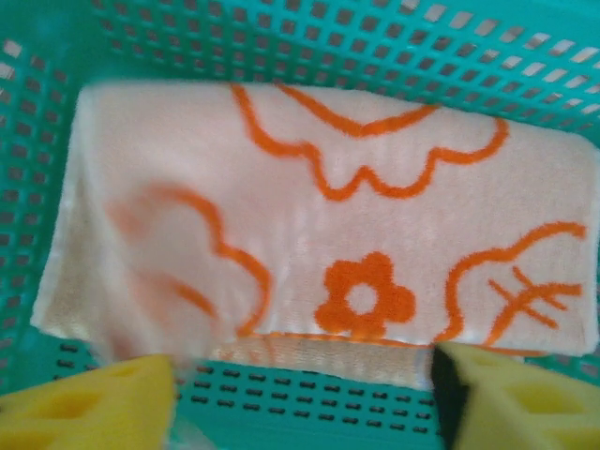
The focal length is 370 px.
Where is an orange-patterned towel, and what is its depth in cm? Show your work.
Location: (272, 211)
Endpoints: (315, 339), (323, 89)
Span in pixels = sqrt((323 - 315)**2 + (339 - 89)**2) = 250 px
Real span ~ 12.4 cm
Depth = focal length * real span / span in pixels = 370 * 12.4 / 250 = 18.4 cm
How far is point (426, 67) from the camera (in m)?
0.167
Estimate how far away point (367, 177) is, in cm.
18.2
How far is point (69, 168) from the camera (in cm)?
17.9
